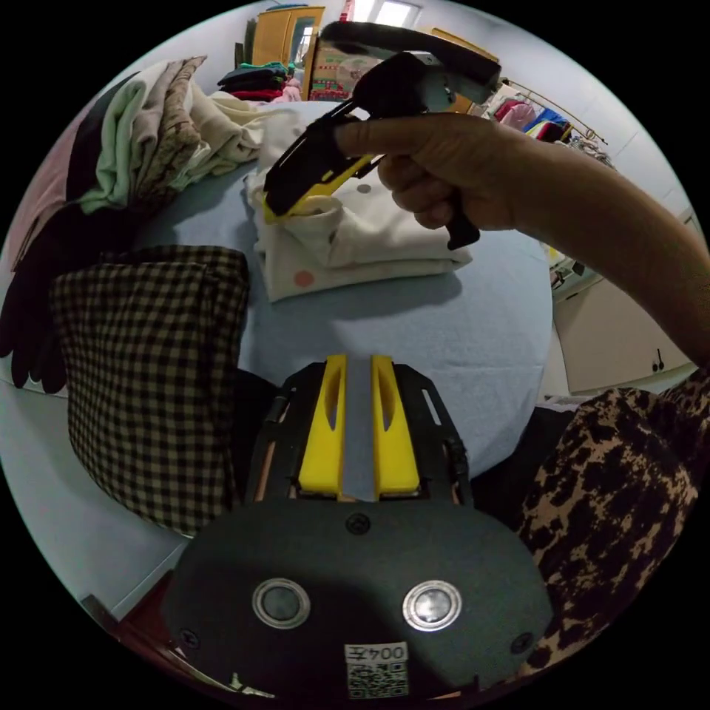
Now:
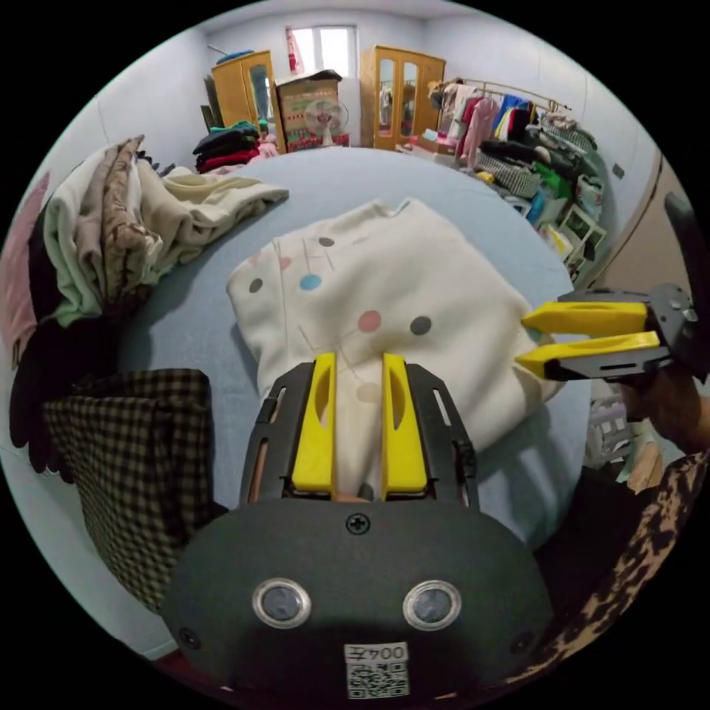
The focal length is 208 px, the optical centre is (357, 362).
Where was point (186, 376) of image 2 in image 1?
[233, 255]
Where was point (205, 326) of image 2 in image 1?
[242, 226]
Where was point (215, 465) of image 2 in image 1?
[244, 337]
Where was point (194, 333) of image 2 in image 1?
[230, 230]
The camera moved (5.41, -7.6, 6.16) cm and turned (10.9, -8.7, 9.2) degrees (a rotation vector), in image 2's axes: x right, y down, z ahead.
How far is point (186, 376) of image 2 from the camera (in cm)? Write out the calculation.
Same point in image 1: (233, 255)
Lens distortion: too large to triangulate
Estimated depth ≈ 17.6 cm
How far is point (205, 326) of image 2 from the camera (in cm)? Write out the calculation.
Same point in image 1: (242, 226)
Lens distortion: too large to triangulate
Estimated depth ≈ 24.6 cm
